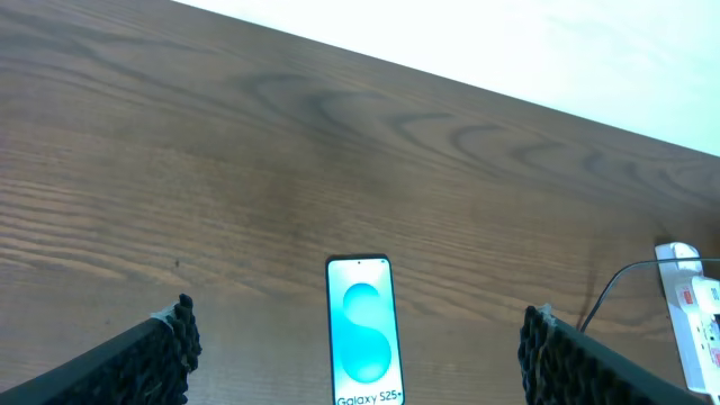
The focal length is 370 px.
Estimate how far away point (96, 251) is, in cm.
35.1
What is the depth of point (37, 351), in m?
0.313
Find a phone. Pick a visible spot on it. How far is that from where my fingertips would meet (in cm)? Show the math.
Where the fingertips would meet: at (359, 332), depth ≈ 9.5 cm
Phone: at (366, 363), depth ≈ 38.0 cm
Ahead = object depth - fingertip depth = 38.0 - 9.5 = 28.5 cm
Right of the fingertips ≈ 0.4 cm
Down from the fingertips ≈ 13.4 cm
Straight-line distance = sqrt(ahead^2 + right^2 + down^2) = sqrt(28.5^2 + 0.4^2 + 13.4^2) = 31.5 cm
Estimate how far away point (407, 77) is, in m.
0.537
